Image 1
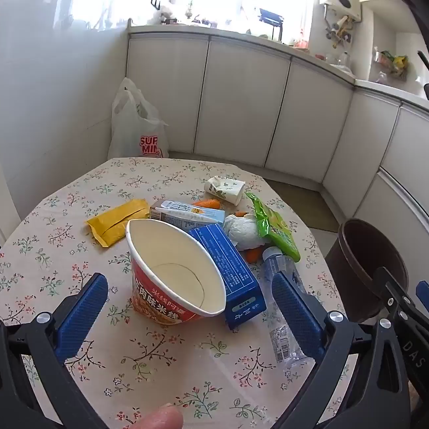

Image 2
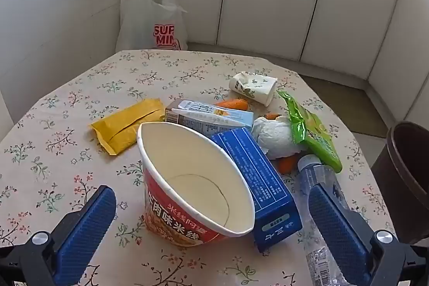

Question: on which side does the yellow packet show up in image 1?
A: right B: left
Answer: B

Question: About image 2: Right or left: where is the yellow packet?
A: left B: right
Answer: A

